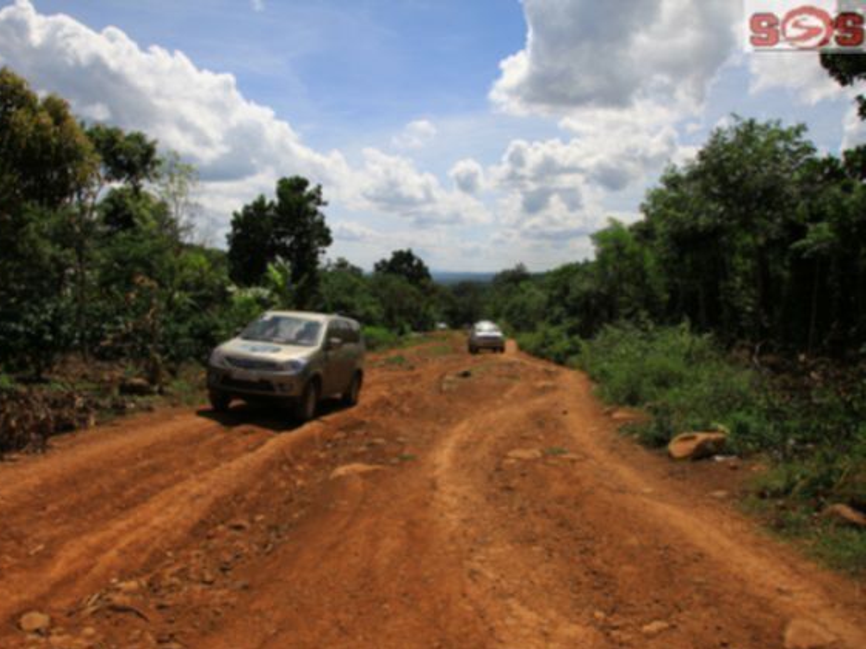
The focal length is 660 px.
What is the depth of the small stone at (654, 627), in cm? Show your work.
Opposite edges: (642, 633), (668, 621)
Real span ≈ 18.1 cm
Span in the image = √((668 − 642)² + (633 − 621)²) = 29 px
Distance from the camera = focal length × real span ÷ span in the image = 660 × 18.1 ÷ 29 = 411.9 cm
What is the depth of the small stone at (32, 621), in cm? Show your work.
Opposite edges: (18, 621), (51, 621)
Real span ≈ 20.7 cm
Span in the image = 51 − 18 = 33 px
Distance from the camera = focal length × real span ÷ span in the image = 660 × 20.7 ÷ 33 = 414.0 cm
